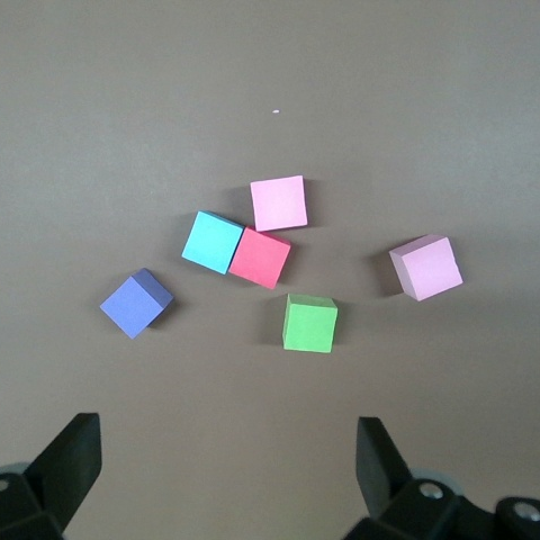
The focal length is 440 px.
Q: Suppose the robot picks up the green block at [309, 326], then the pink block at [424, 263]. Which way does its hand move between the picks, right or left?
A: right
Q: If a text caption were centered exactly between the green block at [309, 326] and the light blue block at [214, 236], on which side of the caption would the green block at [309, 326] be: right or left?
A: right
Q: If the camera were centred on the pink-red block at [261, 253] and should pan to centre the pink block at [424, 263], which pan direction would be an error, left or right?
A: left
